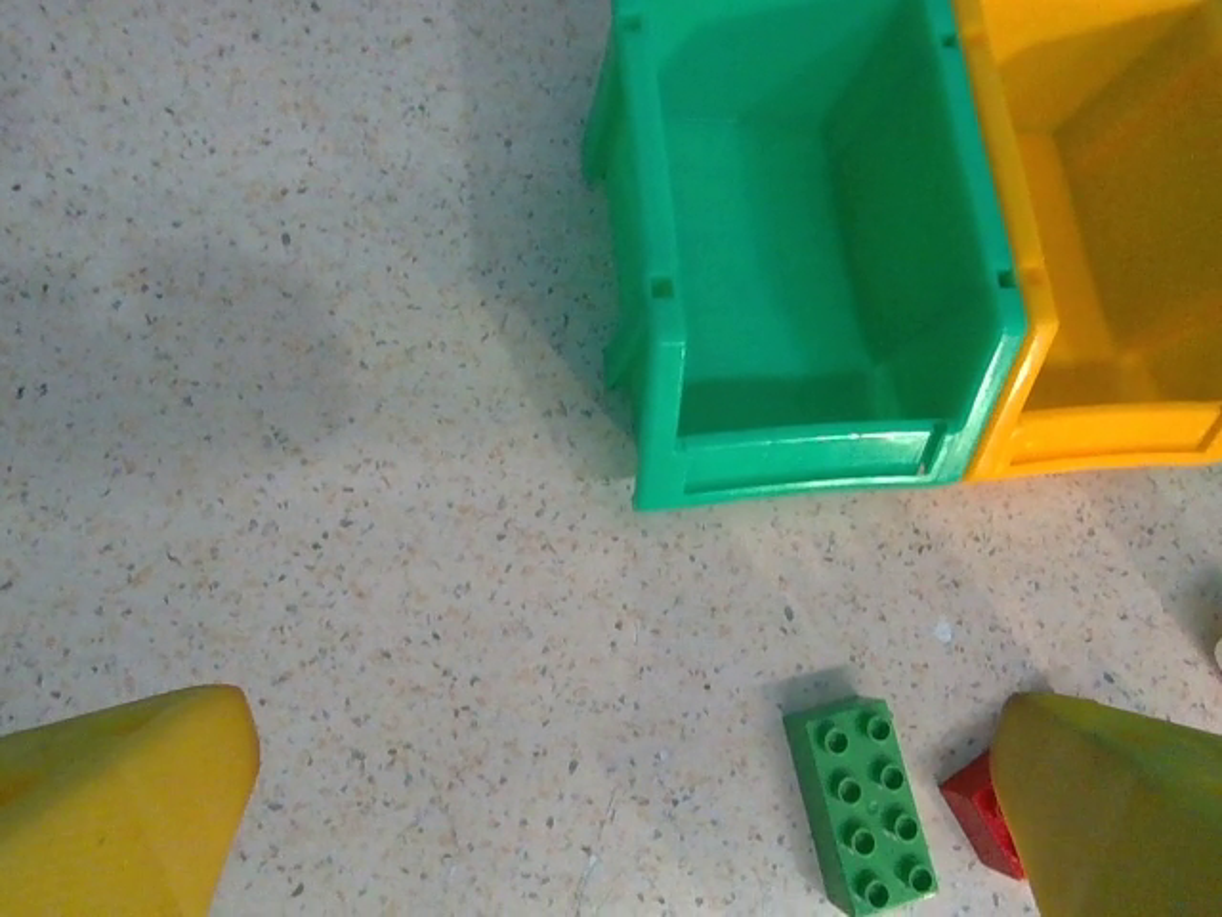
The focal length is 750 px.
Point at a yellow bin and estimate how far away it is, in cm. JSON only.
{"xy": [1096, 90], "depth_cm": 32.0}
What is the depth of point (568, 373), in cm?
28.3
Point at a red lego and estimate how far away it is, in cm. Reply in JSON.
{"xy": [969, 793], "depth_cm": 25.8}
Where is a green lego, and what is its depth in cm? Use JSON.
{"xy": [875, 864], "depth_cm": 24.2}
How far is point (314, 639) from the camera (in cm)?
24.6
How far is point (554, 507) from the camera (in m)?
0.27
